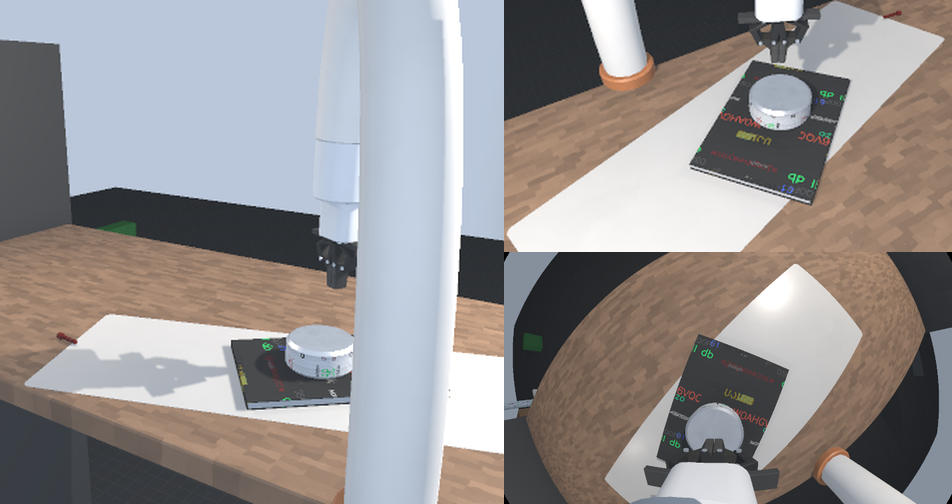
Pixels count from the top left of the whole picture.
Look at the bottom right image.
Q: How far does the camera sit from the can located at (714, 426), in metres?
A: About 0.21 metres
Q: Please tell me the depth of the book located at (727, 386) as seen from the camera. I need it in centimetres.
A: About 24 centimetres
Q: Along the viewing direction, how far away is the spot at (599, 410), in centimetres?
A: About 25 centimetres
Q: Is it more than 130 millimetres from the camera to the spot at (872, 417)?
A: Yes
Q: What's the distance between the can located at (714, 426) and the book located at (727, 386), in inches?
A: About 3 inches
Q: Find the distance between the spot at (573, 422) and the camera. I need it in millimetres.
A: About 250 millimetres
